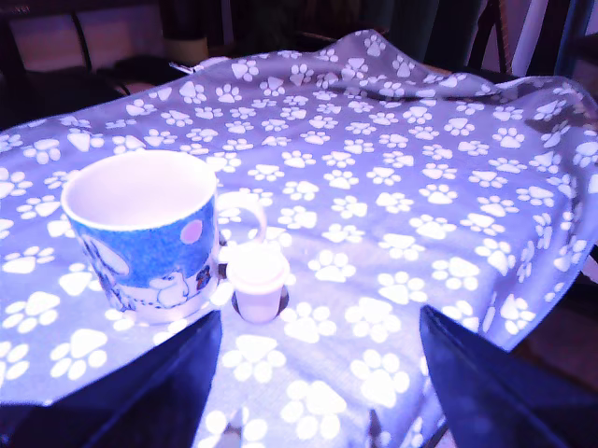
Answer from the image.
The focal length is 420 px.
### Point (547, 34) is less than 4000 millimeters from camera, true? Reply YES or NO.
YES.

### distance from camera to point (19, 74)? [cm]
53.0 centimeters.

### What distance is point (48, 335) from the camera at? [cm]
25.2 centimeters.

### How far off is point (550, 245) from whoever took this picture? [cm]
36.9 centimeters.

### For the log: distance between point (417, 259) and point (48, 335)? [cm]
24.9 centimeters.

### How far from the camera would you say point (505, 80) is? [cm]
55.5 centimeters.

